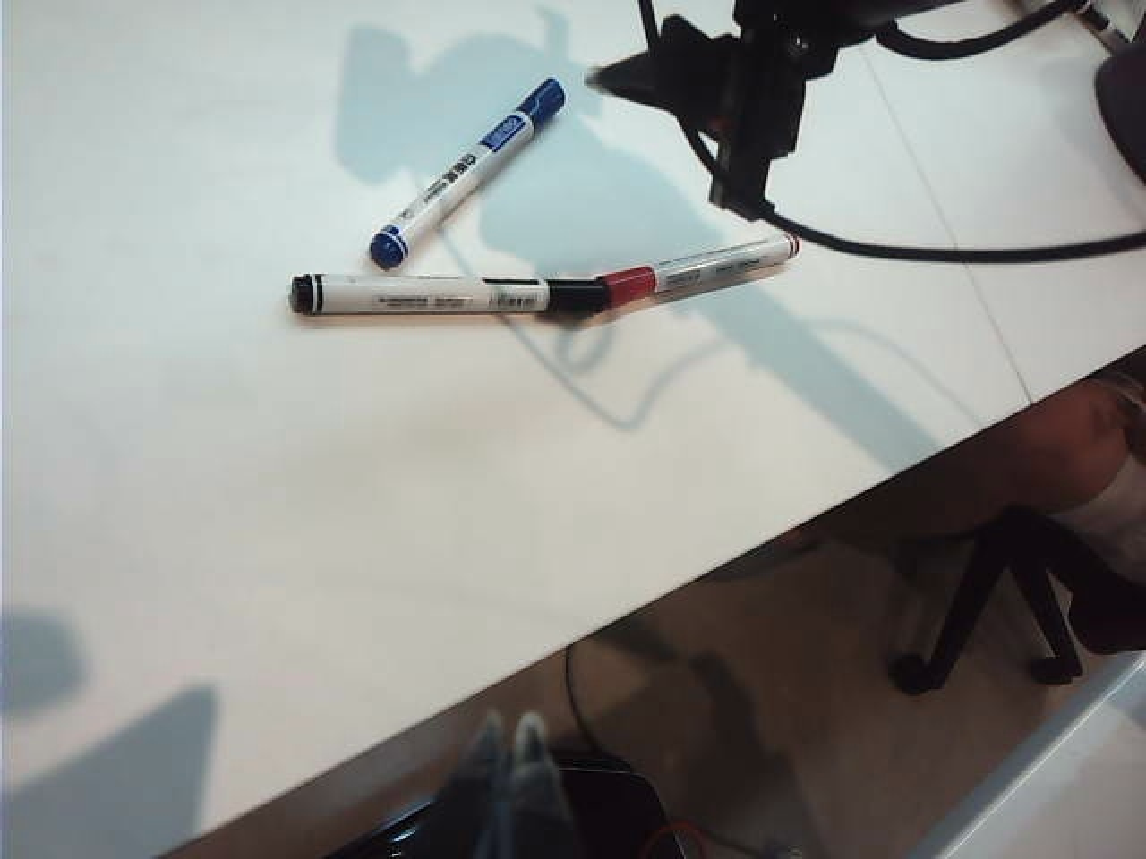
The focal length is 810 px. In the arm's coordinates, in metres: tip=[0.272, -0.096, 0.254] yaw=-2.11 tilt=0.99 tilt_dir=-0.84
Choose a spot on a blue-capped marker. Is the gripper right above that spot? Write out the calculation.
Blue-capped marker: pixel (470, 170)
Going straight down, the gripper lands at: (283, 775)
Offset right in the picture ≈ 0.035 m
Offset up in the picture ≈ 0.260 m
Picture right, in the arm's axes = (cos(yaw), sin(yaw)) = (cos(-2.11), sin(-2.11)) = (-0.513, -0.858)
Picture up, in the arm's axes = (-sin(yaw), cos(yaw)) = (0.858, -0.513)
Move = offset right × picture right + offset up × picture up = 0.035 × (-0.513, -0.858) + 0.260 × (0.858, -0.513) = (0.205, -0.163) m
Goal = tip + move = (0.272, -0.096) + (0.205, -0.163) = (0.477, -0.259) m
Distance to move = √(0.205² + (-0.163)²) = 0.262 m
Lined up (within 0.02 m)? 0.262 ≥ 0.02, so no
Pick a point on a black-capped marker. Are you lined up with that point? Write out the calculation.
Black-capped marker: pixel (432, 296)
Going straight down, the gripper lands at: (283, 775)
Offset right in the picture ≈ 0.026 m
Offset up in the picture ≈ 0.193 m
Picture right, in the arm's axes = (cos(yaw), sin(yaw)) = (cos(-2.11), sin(-2.11)) = (-0.513, -0.858)
Picture up, in the arm's axes = (-sin(yaw), cos(yaw)) = (0.858, -0.513)
Move = offset right × picture right + offset up × picture up = 0.026 × (-0.513, -0.858) + 0.193 × (0.858, -0.513) = (0.152, -0.121) m
Goal = tip + move = (0.272, -0.096) + (0.152, -0.121) = (0.424, -0.217) m
Distance to move = √(0.152² + (-0.121)²) = 0.194 m
Lined up (within 0.02 m)? 0.194 ≥ 0.02, so no
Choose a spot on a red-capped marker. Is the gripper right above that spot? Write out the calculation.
Red-capped marker: pixel (708, 269)
Going straight down, the gripper lands at: (283, 775)
Offset right in the picture ≈ 0.171 m
Offset up in the picture ≈ 0.254 m
Picture right, in the arm's axes = (cos(yaw), sin(yaw)) = (cos(-2.11), sin(-2.11)) = (-0.513, -0.858)
Picture up, in the arm's axes = (-sin(yaw), cos(yaw)) = (0.858, -0.513)
Move = offset right × picture right + offset up × picture up = 0.171 × (-0.513, -0.858) + 0.254 × (0.858, -0.513) = (0.130, -0.277) m
Goal = tip + move = (0.272, -0.096) + (0.130, -0.277) = (0.402, -0.373) m
Distance to move = √(0.130² + (-0.277)²) = 0.306 m
Lined up (within 0.02 m)? 0.306 ≥ 0.02, so no
